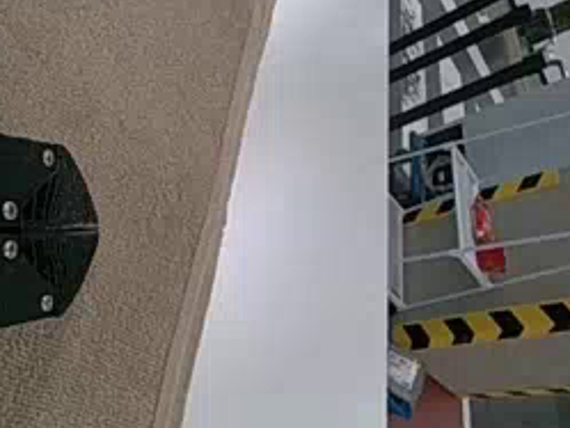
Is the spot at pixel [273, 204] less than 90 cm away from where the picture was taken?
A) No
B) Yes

B)

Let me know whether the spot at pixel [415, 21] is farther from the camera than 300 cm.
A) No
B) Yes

B)

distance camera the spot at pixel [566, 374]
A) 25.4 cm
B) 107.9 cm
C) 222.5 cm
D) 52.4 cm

C)

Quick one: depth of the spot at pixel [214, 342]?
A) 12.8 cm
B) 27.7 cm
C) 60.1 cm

B)

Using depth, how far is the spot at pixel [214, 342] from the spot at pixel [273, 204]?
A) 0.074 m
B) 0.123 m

B)

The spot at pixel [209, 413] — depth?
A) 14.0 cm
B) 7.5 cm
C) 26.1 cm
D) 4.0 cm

C)

